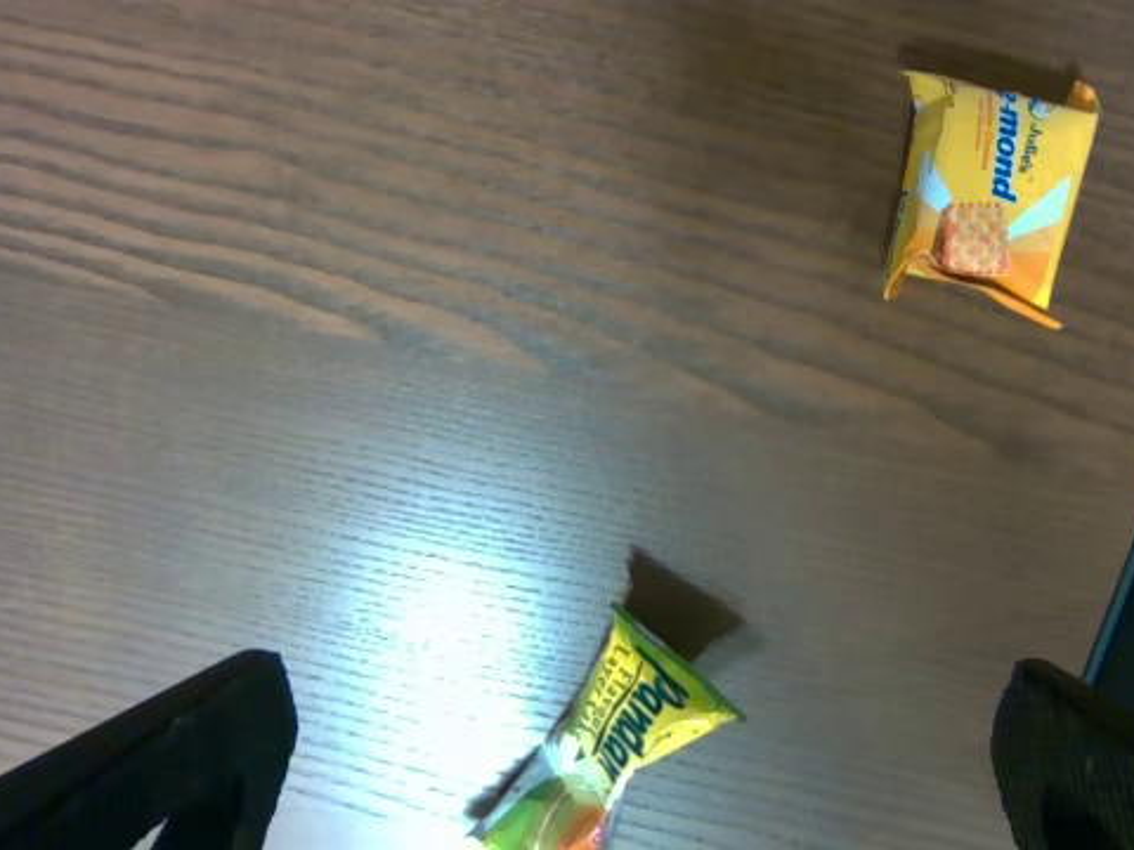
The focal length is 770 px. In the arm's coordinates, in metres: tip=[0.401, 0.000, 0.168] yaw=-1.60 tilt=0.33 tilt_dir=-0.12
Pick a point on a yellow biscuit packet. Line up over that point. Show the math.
Yellow biscuit packet: pixel (1002, 142)
Where the gripper would land: (619, 459)
Error right in the picture: about 0.114 m
Error up in the picture: about 0.103 m
Picture right, in the arm's axes = (cos(yaw), sin(yaw)) = (cos(-1.60), sin(-1.60)) = (-0.029, -1.000)
Picture up, in the arm's axes = (-sin(yaw), cos(yaw)) = (1.000, -0.029)
Move = error right * picture right + error up * picture up = 0.114 * (-0.029, -1.000) + 0.103 * (1.000, -0.029) = (0.100, -0.117) m
New position = tip + move = (0.401, 0.000) + (0.100, -0.117) = (0.501, -0.117) m
Distance to move = sqrt(0.100^2 + (-0.117)^2) = 0.154 m
Lined up already (within 0.02 m)? 0.154 >= 0.02, so no
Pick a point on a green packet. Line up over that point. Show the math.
Green packet: pixel (650, 707)
Where the gripper would land: (619, 459)
Error right in the picture: about 0.011 m
Error up in the picture: about -0.076 m
Picture right, in the arm's axes = (cos(yaw), sin(yaw)) = (cos(-1.60), sin(-1.60)) = (-0.029, -1.000)
Picture up, in the arm's axes = (-sin(yaw), cos(yaw)) = (1.000, -0.029)
Move = error right * picture right + error up * picture up = 0.011 * (-0.029, -1.000) + (-0.076) * (1.000, -0.029) = (-0.076, -0.009) m
New position = tip + move = (0.401, 0.000) + (-0.076, -0.009) = (0.325, -0.009) m
Distance to move = sqrt((-0.076)^2 + (-0.009)^2) = 0.077 m
Lined up already (within 0.02 m)? 0.077 >= 0.02, so no
